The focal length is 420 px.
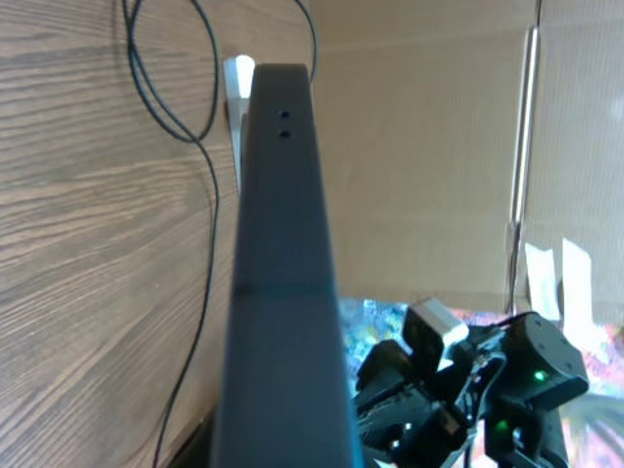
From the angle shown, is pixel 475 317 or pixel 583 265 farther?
pixel 475 317

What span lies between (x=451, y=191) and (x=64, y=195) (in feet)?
2.59

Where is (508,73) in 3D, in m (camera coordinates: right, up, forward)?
(0.383, 0.314, 0.848)

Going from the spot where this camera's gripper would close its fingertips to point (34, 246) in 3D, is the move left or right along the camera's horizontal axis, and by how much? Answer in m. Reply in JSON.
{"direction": "left", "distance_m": 0.221}

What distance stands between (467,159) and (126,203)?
72.5cm

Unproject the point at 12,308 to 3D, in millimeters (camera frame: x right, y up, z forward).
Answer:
(-236, -59, 314)

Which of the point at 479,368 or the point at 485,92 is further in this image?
the point at 485,92

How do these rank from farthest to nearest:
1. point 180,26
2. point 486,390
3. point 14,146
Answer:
point 180,26 > point 486,390 > point 14,146

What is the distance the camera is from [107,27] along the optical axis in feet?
1.29

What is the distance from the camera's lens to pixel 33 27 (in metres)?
0.32

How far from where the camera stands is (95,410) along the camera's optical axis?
39.7 centimetres

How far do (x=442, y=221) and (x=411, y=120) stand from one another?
0.24 meters

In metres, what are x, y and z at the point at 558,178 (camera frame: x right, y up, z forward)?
(0.493, 0.111, 0.878)

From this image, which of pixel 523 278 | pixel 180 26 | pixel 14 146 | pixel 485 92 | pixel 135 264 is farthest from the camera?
pixel 523 278

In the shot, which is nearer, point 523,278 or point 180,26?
point 180,26

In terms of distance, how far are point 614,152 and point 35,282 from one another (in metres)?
0.97

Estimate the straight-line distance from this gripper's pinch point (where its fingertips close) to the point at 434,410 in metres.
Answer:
0.28

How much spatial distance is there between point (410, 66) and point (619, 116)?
39.7 cm

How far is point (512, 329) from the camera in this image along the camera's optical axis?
0.36 m

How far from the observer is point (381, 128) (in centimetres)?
95.0

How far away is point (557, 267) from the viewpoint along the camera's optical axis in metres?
0.93

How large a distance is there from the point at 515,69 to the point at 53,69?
812 millimetres

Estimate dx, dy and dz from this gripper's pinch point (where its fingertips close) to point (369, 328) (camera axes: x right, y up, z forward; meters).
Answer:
(0.156, -0.212, 1.021)

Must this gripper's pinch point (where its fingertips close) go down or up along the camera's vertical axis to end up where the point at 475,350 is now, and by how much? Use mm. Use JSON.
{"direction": "down", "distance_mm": 52}

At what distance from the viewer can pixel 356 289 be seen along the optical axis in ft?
3.58

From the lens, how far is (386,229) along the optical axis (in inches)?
40.04

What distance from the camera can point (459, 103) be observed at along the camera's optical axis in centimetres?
88.9
